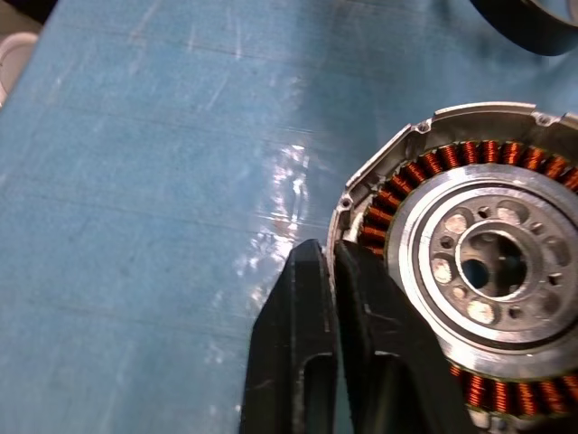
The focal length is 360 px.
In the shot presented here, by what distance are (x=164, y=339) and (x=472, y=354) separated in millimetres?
89

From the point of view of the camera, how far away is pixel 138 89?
0.143m

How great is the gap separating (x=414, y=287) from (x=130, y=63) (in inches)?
5.52

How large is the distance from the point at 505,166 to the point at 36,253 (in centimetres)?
15.2

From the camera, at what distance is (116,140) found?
13.4 centimetres

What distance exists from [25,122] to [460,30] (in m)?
0.192

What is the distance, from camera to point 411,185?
112 mm

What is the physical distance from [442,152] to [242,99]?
0.079 meters

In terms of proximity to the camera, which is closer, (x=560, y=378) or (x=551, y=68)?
(x=560, y=378)

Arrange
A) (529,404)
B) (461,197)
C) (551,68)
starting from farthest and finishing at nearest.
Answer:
1. (551,68)
2. (461,197)
3. (529,404)

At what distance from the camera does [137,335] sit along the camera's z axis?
11.2 centimetres

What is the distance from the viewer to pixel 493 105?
0.104 m

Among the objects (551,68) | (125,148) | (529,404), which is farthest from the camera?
(551,68)

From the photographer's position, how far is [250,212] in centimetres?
12.8

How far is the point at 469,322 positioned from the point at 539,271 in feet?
0.081

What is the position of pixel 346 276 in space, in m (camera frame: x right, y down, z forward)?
(0.014, 0.013, 0.082)

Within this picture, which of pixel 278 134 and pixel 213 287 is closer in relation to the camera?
pixel 213 287

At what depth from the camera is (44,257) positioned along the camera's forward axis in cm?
11.8

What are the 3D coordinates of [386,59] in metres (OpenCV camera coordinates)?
(0.045, -0.072, 0.156)

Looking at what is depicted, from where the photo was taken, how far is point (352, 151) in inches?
5.47

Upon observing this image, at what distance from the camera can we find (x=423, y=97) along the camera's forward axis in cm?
15.0

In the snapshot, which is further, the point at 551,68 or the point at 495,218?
the point at 551,68

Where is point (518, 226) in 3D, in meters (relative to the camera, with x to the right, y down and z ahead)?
(0.065, 0.002, 0.099)
